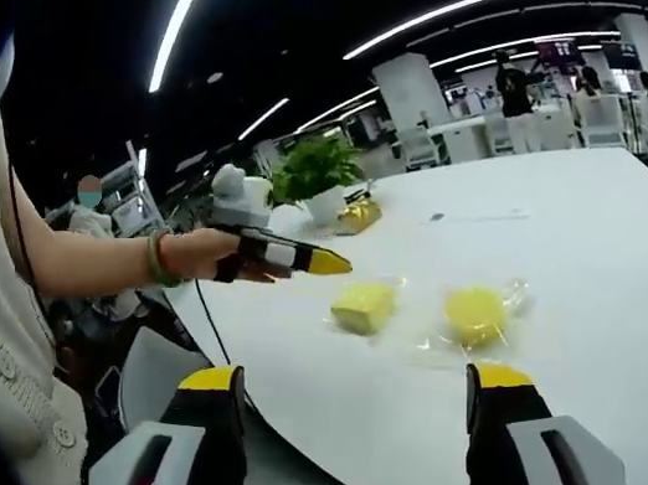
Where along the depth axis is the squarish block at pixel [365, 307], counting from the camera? Approx. 37.6 cm.
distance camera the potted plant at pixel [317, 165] Approx. 90.3 cm.
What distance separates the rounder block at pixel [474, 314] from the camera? Approx. 26.1 cm.
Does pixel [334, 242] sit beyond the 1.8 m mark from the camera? Nope.
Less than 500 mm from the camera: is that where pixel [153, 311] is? Nope.
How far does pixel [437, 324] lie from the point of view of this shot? Approx. 32.8 cm.
